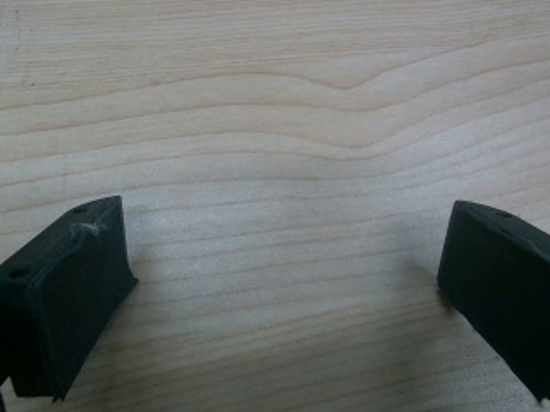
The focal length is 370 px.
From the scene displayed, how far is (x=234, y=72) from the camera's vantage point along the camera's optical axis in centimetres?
13.2

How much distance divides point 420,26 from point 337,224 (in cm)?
9.4

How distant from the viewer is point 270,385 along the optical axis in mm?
88

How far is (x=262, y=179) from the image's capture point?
0.370ft

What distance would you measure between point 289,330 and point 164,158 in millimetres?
63

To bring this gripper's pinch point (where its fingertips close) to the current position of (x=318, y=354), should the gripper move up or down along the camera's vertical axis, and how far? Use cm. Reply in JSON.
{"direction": "down", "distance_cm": 3.0}

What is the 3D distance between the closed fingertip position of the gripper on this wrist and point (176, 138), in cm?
4.5

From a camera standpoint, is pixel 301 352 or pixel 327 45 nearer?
pixel 301 352

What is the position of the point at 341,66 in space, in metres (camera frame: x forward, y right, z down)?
(0.136, 0.024, -0.051)

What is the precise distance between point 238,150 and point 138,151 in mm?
31

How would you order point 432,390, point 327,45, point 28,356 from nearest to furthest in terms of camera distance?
point 28,356 → point 432,390 → point 327,45

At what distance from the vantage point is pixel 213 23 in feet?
0.47

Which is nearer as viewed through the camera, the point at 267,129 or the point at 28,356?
the point at 28,356

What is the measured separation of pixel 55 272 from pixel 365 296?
0.07 metres

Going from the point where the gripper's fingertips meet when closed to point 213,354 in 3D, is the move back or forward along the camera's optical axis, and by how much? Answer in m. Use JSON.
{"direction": "back", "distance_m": 0.023}

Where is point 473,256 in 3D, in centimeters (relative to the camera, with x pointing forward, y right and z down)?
(7.6, 3.9, 1.0)

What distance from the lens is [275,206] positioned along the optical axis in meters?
0.11

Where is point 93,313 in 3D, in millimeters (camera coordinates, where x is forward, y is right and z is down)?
(73, -37, 22)

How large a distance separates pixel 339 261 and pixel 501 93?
3.46 inches

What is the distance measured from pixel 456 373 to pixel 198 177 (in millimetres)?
85

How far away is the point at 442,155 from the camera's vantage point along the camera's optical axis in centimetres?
12.1

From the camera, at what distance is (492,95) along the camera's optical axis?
134 mm

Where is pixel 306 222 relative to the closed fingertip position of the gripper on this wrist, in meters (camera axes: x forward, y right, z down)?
(-0.005, 0.007, -0.002)

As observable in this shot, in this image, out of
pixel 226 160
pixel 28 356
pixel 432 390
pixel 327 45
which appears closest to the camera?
pixel 28 356

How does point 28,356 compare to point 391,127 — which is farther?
point 391,127

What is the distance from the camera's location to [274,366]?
0.294 feet

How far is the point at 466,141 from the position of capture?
12.4 cm
